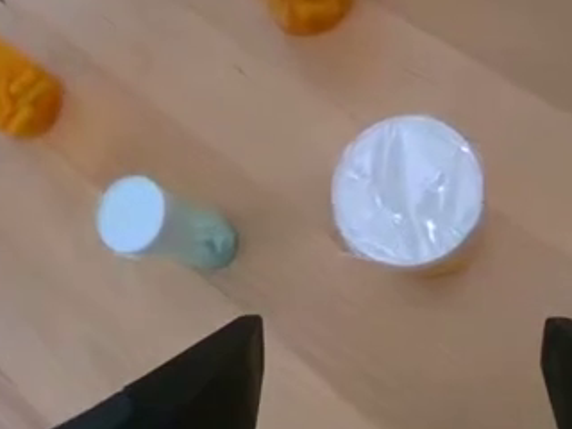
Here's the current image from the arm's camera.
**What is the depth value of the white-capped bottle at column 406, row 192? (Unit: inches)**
about 6.5 inches

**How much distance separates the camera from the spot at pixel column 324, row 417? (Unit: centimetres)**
about 22.6 centimetres

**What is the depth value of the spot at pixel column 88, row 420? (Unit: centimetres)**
about 6.8 centimetres

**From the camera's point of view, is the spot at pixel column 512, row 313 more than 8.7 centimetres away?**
yes

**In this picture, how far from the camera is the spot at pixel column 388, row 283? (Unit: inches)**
about 9.0 inches

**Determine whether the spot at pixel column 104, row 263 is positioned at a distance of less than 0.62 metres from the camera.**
yes

